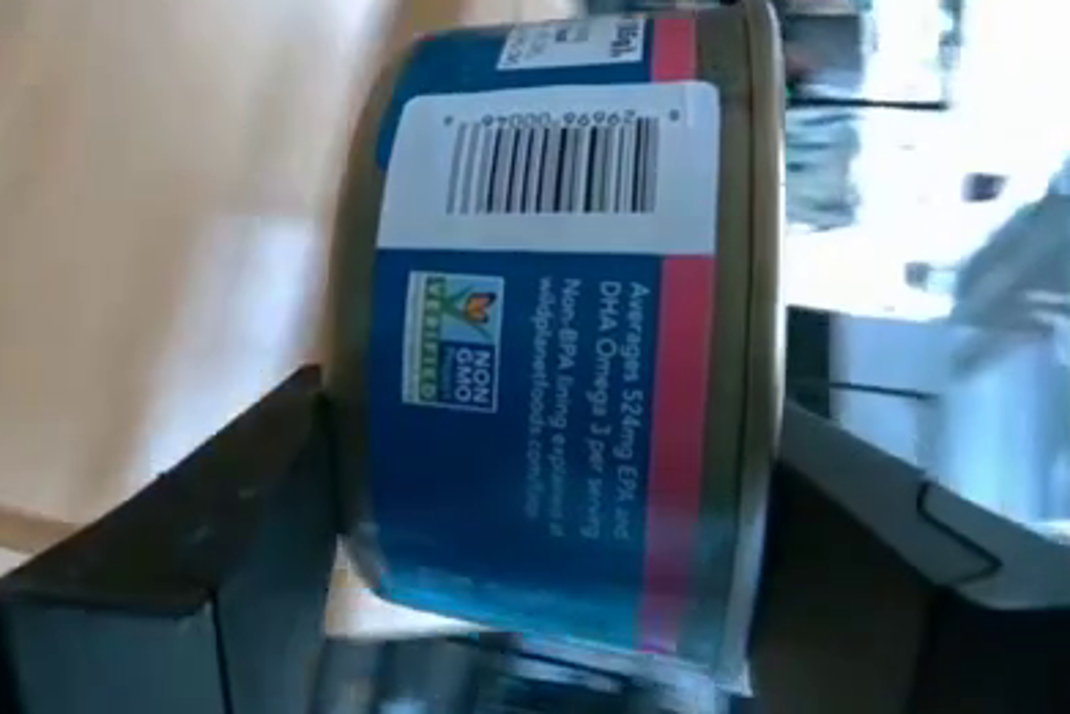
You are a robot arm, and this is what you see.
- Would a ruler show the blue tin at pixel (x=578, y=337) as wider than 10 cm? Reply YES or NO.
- NO
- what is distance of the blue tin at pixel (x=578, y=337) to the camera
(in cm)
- approx. 8.4 cm
